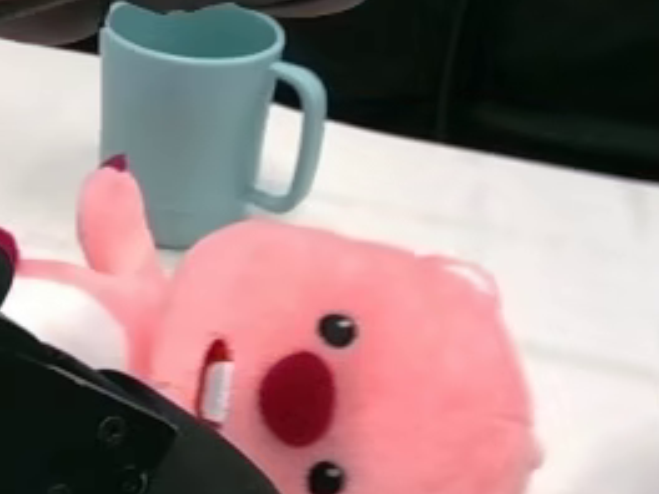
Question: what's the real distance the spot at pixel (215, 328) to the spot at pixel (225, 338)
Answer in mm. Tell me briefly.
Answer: From the spot at pixel (215, 328) to the spot at pixel (225, 338) it is 4 millimetres.

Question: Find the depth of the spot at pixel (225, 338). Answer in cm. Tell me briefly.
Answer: The depth of the spot at pixel (225, 338) is 25.9 centimetres.

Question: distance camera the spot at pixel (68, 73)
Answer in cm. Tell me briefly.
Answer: The depth of the spot at pixel (68, 73) is 58.4 centimetres.

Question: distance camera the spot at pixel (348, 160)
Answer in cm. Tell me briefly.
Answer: The distance between the lens and the spot at pixel (348, 160) is 55.0 centimetres.

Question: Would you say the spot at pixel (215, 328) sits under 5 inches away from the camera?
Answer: No

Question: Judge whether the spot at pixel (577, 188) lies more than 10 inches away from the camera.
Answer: Yes

